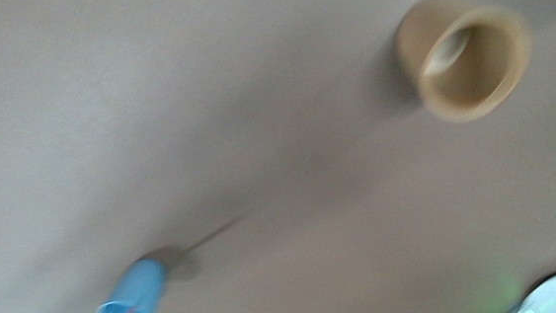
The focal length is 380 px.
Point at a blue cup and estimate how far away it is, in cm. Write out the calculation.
Pixel: (137, 291)
Endpoints: (118, 283), (155, 311)
Apparent size = √((155 − 118)² + (311 − 283)²) = 46 px
True size ≈ 7.0 cm
Depth = focal length × true size ÷ apparent size = 380 × 7.0 ÷ 46 = 57.8 cm
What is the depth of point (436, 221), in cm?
54.5
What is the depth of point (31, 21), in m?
0.425
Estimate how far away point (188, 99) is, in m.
0.466
